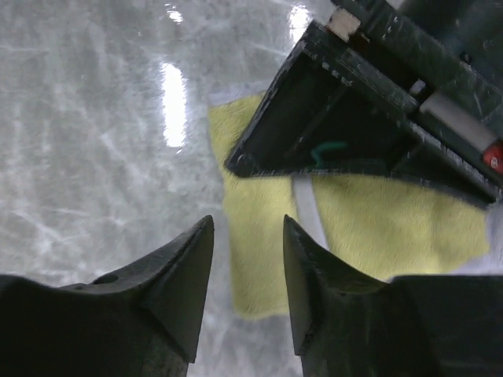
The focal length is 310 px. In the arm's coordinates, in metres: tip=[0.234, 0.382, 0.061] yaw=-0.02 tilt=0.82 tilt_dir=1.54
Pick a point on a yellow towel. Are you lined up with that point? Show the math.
Yellow towel: at (388, 227)
Going straight down, the gripper lands at: (248, 212)
Gap right in the image ≈ 0.087 m
Gap up in the image ≈ -0.008 m
Image right, in the arm's axes = (cos(yaw), sin(yaw)) = (cos(-0.02), sin(-0.02)) = (1.000, -0.020)
Image up, in the arm's axes = (-sin(yaw), cos(yaw)) = (0.020, 1.000)
Move = gap right × image right + gap up × image up = 0.087 × (1.000, -0.020) + (-0.008) × (0.020, 1.000) = (0.087, -0.010) m
New position = tip + move = (0.234, 0.382) + (0.087, -0.010) = (0.321, 0.372) m
Length of the move = √(0.087² + (-0.010)²) = 0.088 m
Lined up (within 0.02 m)? 0.088 ≥ 0.02, so no
